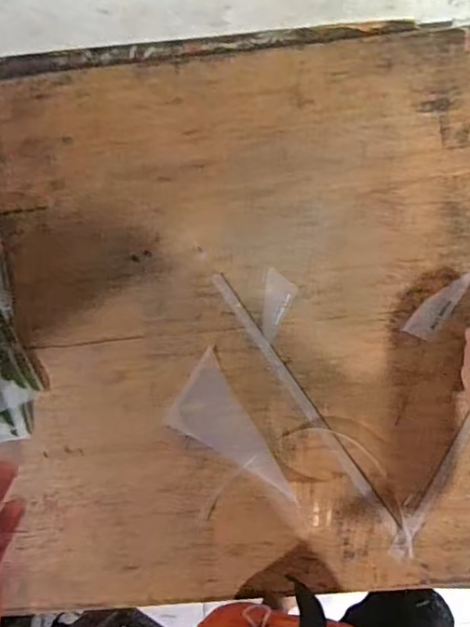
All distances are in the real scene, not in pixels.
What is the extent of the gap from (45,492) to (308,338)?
1.109 ft

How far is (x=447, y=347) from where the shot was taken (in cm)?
59.2

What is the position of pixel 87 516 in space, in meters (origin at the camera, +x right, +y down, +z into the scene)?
(-0.161, 0.231, 0.633)

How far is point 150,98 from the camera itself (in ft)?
2.36

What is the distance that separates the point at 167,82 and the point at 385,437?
0.47 metres

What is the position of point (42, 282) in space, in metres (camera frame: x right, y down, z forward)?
(-0.209, -0.025, 0.691)

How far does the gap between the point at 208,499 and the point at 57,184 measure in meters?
0.39

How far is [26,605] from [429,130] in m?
0.68

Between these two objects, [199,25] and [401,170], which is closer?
[401,170]

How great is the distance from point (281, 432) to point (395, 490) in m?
0.14

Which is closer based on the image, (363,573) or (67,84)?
(363,573)

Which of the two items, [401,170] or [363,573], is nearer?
[363,573]

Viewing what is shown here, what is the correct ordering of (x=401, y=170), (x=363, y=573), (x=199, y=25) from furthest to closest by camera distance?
1. (x=199, y=25)
2. (x=401, y=170)
3. (x=363, y=573)

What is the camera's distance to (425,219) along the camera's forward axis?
0.62 m

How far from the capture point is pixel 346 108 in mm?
668

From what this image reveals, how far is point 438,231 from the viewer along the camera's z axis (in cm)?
61.7

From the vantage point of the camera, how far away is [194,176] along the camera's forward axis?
689mm

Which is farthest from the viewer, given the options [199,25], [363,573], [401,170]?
[199,25]

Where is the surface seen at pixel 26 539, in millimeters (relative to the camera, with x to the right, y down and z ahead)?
(-227, 255, 633)

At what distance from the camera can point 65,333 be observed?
2.210ft

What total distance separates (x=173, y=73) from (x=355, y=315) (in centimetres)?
34.6

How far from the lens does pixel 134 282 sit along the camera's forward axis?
0.68m

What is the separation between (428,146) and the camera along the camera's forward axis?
2.102 feet
